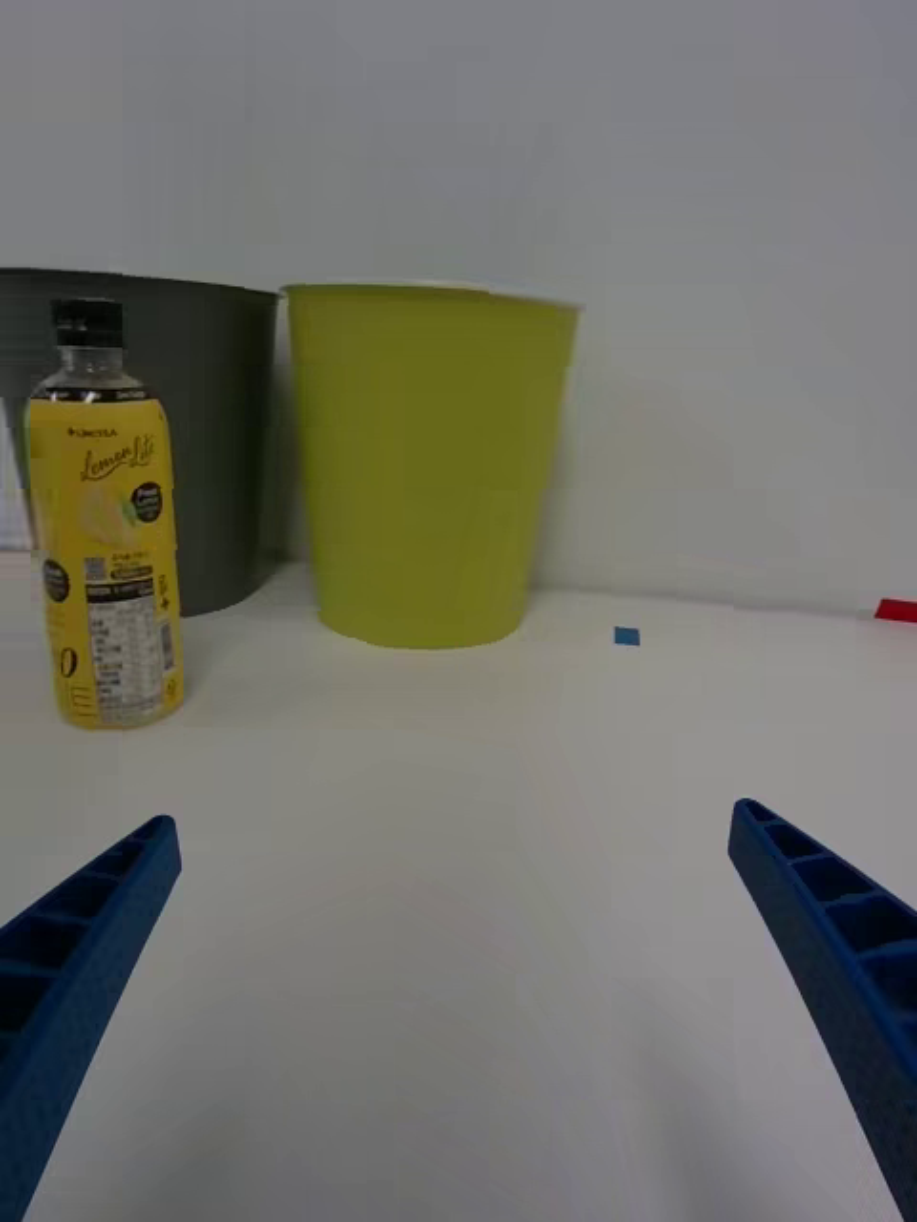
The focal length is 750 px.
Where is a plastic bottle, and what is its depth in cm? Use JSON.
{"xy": [107, 539], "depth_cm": 34.7}
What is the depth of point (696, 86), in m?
0.522
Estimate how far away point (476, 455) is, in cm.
47.0
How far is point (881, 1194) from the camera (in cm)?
18.9
